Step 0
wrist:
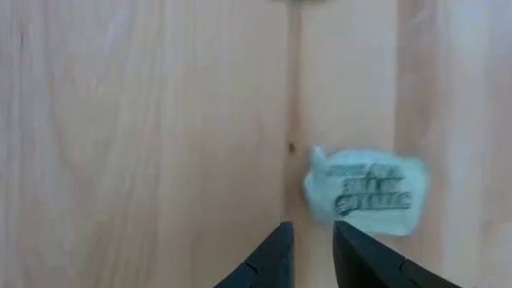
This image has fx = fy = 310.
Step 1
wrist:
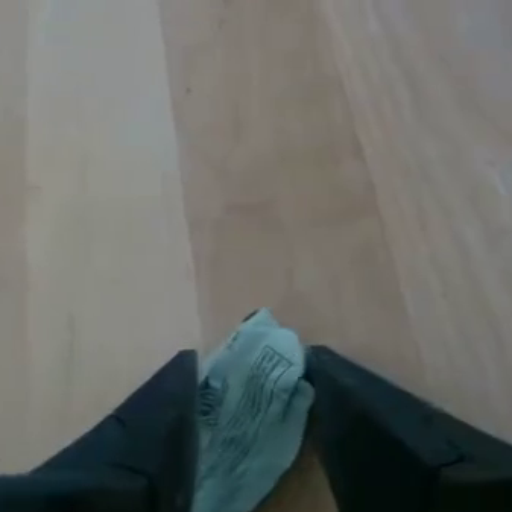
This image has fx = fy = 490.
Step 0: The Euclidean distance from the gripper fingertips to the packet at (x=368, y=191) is 3 cm.
